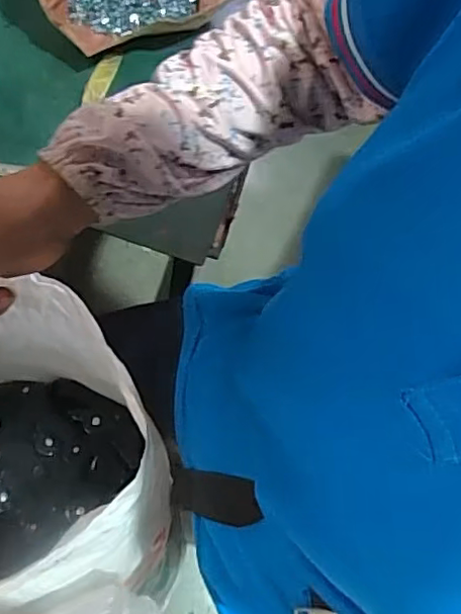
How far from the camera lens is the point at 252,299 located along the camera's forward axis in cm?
45.7

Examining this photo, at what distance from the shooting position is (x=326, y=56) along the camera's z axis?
33.4 cm

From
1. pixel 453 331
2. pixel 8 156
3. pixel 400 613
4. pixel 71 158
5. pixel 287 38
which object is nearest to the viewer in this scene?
pixel 453 331

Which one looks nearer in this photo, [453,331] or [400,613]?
[453,331]

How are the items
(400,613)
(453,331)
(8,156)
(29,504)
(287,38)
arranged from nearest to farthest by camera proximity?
(453,331) < (400,613) < (287,38) < (8,156) < (29,504)

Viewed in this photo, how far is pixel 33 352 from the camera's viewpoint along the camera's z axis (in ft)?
2.14

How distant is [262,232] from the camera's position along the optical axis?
167.1 centimetres

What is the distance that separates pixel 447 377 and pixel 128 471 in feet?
1.86

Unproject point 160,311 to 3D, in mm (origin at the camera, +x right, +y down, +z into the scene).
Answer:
(-86, 5, 696)

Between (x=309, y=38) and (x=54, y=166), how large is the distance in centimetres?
15.6

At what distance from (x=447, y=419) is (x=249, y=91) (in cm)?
21.2

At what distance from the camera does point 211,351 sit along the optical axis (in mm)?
464

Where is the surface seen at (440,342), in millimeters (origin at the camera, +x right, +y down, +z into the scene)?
(68, 12, 211)

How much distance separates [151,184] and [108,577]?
15.12 inches

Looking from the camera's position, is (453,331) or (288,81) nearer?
(453,331)

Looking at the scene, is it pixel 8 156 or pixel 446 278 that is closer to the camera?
pixel 446 278

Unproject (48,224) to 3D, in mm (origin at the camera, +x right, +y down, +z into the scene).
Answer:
(-96, -44, 302)

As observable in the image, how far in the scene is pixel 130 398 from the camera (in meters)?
0.50

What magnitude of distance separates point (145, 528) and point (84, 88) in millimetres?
474

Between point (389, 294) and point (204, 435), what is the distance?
0.26 meters

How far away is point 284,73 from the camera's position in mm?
340

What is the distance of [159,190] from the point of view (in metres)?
0.33

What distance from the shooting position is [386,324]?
23.4 centimetres
